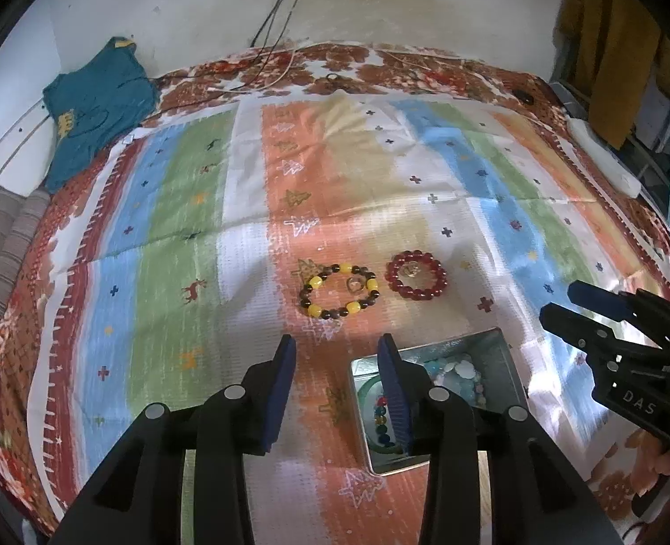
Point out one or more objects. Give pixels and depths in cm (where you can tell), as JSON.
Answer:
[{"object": "multicoloured bead strand", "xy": [382, 421]}, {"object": "red bead bracelet", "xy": [417, 273]}, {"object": "yellow-and-brown bead bracelet", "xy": [340, 290]}, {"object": "teal garment", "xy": [96, 112]}, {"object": "open metal tin", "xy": [495, 357], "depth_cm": 20.9}, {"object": "striped cloth", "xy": [190, 232], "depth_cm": 32.7}]

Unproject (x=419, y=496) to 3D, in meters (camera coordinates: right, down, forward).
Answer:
(0.075, 0.198, 0.172)

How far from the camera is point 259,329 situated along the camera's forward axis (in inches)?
10.19

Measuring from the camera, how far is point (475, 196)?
0.384 meters

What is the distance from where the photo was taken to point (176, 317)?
264mm

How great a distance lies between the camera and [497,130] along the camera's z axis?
1.838 ft

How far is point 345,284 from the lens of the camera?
30.3cm

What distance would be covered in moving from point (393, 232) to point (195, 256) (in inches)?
9.93

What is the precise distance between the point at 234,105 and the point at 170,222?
382 mm

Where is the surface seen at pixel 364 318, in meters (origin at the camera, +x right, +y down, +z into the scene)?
(0.031, 0.048, 0.282)

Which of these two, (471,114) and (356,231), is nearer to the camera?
(356,231)

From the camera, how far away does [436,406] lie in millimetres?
71

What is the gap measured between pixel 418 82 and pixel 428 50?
27.0 cm

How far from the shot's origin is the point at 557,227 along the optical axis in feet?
1.241

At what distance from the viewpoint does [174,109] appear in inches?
21.86

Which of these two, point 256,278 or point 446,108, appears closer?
point 256,278

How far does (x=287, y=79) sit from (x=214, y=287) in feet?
2.132

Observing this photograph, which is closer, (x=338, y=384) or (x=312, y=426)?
(x=312, y=426)
